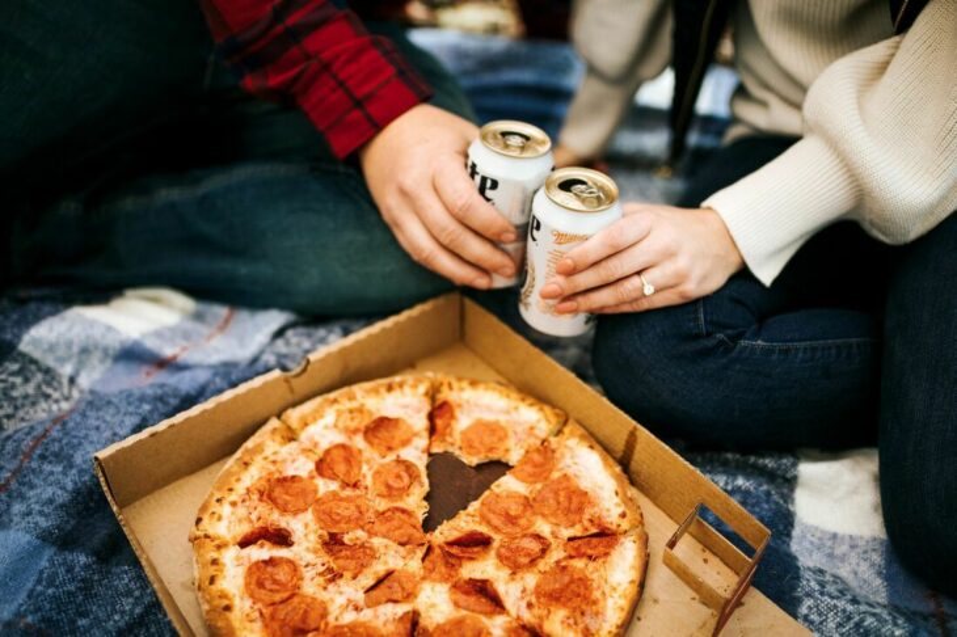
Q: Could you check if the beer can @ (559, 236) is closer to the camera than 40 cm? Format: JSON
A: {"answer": false}
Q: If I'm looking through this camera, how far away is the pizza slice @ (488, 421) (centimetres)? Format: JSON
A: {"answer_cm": 82.6}
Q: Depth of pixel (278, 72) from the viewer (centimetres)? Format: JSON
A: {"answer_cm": 87.1}
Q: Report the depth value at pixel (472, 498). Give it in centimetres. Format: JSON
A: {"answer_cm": 78.6}
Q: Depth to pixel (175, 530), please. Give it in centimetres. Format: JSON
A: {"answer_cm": 75.7}
